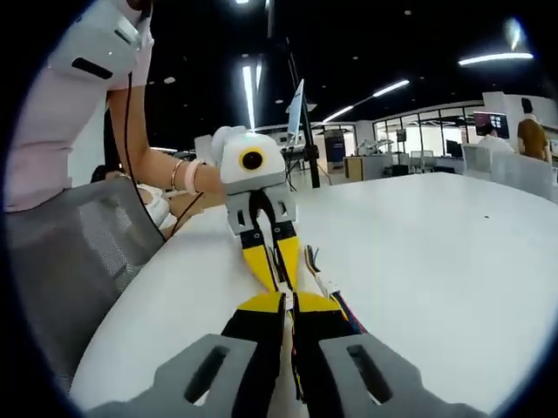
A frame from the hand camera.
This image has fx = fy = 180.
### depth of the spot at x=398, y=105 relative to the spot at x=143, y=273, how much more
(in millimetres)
4184 millimetres

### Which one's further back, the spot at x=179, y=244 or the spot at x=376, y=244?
The spot at x=179, y=244

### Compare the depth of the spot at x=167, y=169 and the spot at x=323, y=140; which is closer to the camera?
The spot at x=167, y=169

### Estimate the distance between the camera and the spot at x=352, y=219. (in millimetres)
298 millimetres

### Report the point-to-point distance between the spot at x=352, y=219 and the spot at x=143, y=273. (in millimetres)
345 millimetres

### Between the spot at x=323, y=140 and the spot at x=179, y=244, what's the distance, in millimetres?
5595 millimetres

